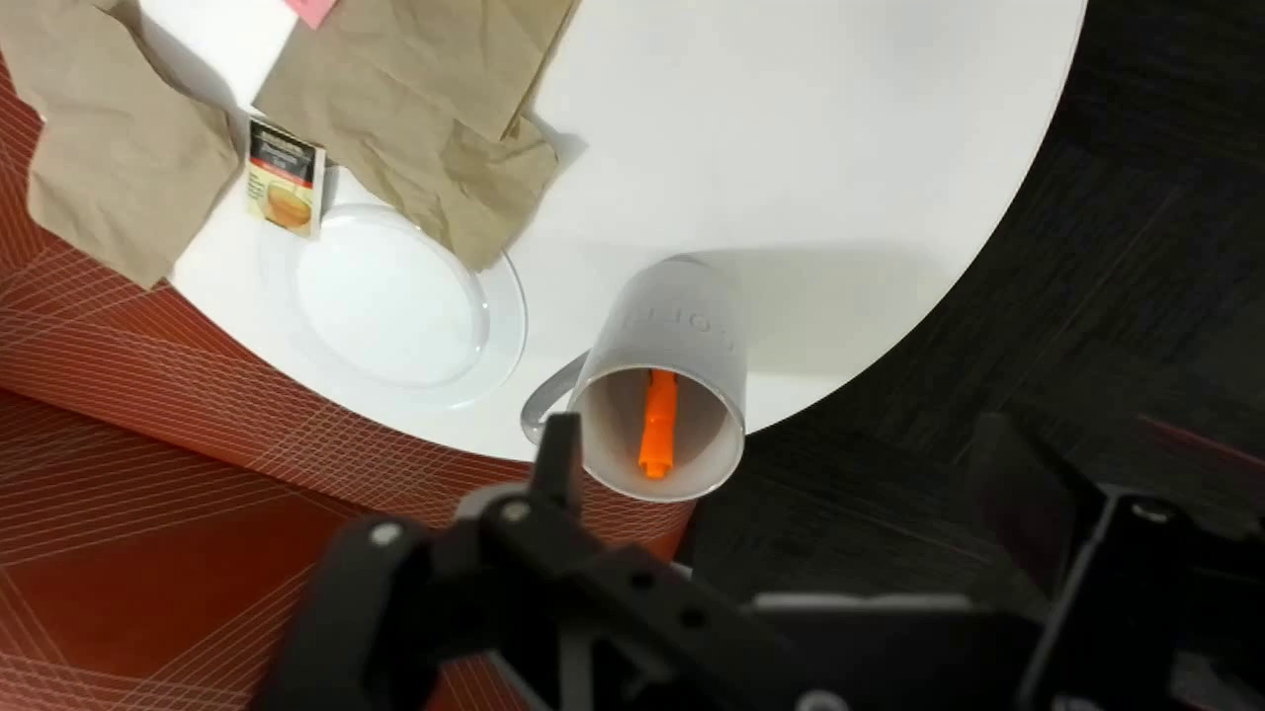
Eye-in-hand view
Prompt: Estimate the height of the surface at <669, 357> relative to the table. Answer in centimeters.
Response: about 11.5 cm

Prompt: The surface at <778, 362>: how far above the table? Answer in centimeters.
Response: about 0.0 cm

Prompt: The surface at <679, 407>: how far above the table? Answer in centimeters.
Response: about 7.4 cm

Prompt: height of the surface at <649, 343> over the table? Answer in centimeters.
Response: about 10.6 cm

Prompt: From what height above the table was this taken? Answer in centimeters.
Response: about 39.9 cm

